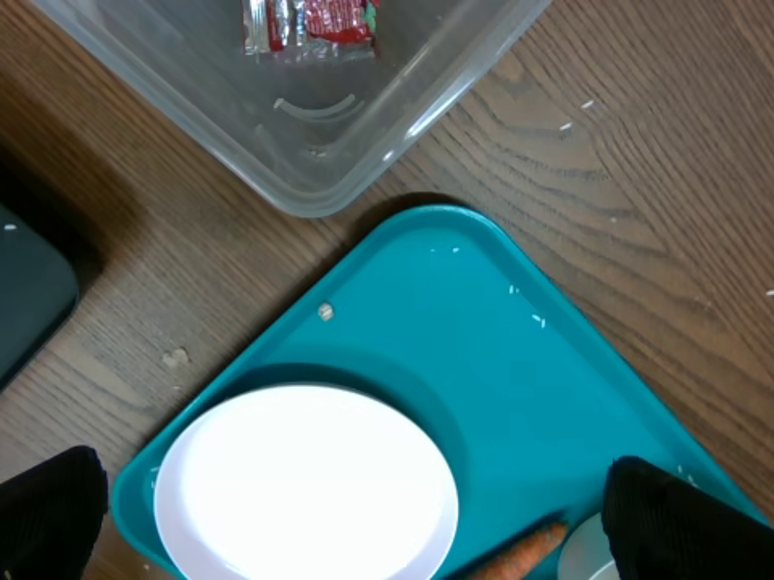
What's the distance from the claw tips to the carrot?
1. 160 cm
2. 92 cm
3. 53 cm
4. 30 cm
4. 30 cm
